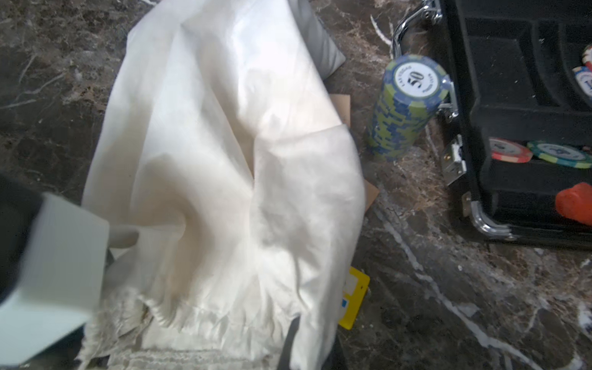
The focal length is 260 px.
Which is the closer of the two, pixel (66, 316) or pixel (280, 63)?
Pixel (66, 316).
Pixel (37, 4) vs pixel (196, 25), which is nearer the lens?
Pixel (196, 25).
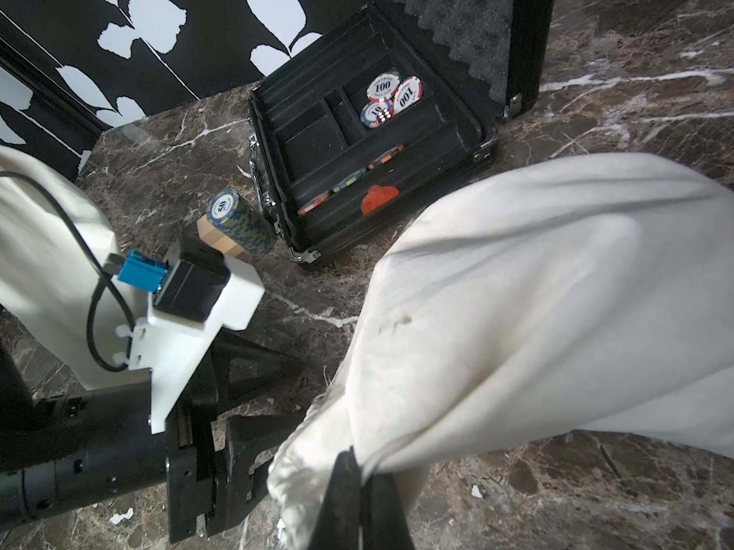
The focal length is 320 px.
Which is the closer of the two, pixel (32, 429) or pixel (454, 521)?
Pixel (32, 429).
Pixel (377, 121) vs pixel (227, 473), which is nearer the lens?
Pixel (227, 473).
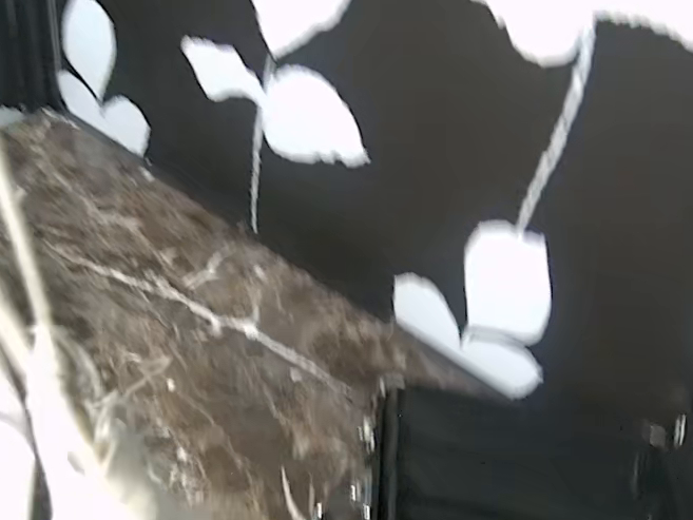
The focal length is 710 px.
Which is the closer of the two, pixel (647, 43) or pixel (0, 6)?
Pixel (647, 43).
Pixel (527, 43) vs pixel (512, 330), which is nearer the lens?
Pixel (527, 43).
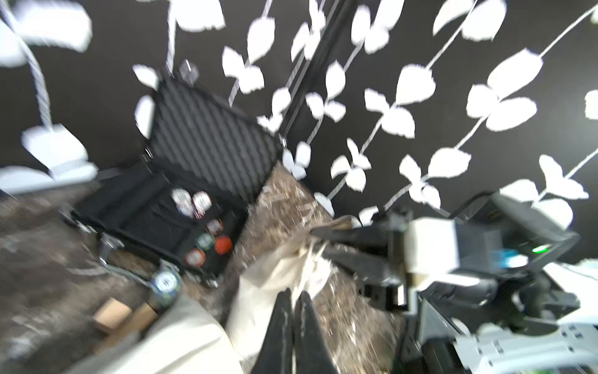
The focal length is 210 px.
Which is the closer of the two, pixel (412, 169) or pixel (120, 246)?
Pixel (120, 246).
